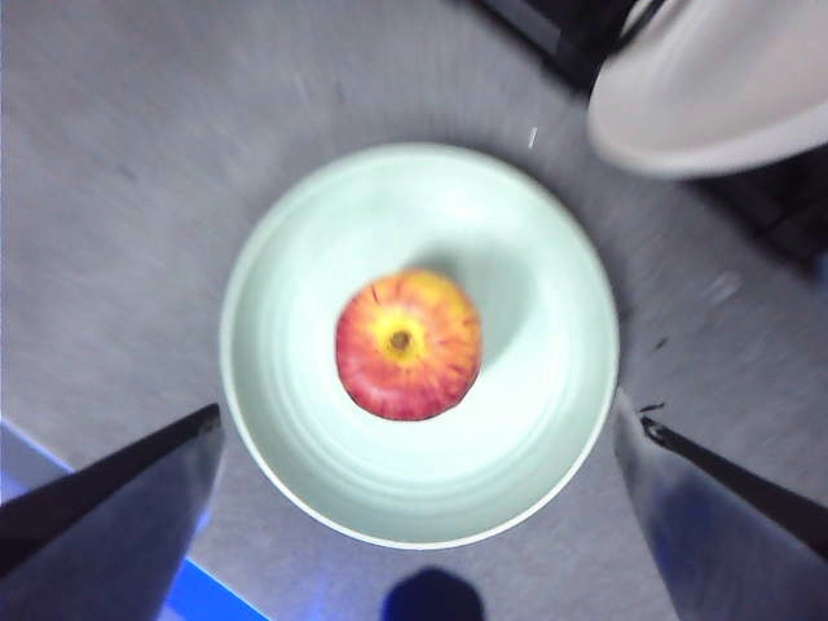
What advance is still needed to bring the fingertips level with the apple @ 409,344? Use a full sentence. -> Along the gripper's pointing direction, the apple @ 409,344 lies ahead of the fingertips by 11.3 cm.
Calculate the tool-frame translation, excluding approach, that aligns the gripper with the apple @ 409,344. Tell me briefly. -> Go 0.6 cm to the left and 3.3 cm down.
